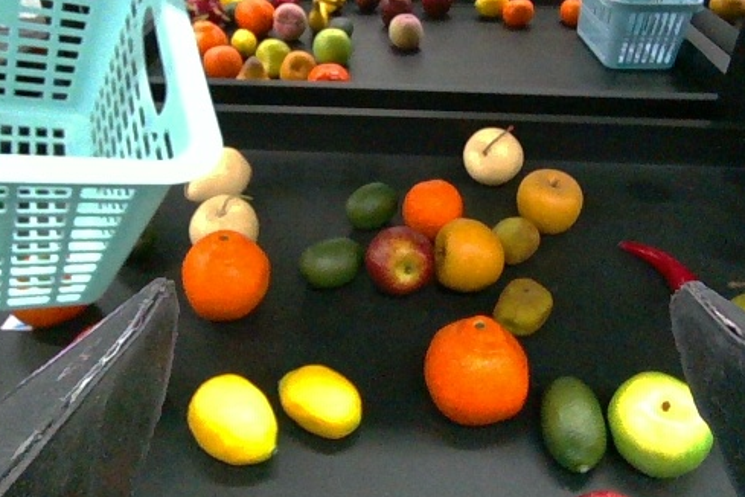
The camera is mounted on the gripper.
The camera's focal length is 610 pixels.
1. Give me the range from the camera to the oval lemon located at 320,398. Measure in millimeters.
543 millimeters
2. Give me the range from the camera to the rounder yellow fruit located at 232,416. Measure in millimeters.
515 millimeters
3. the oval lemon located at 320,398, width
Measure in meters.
0.056 meters
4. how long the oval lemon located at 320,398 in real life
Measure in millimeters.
84 millimeters
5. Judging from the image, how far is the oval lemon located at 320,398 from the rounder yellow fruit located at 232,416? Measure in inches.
3.1 inches
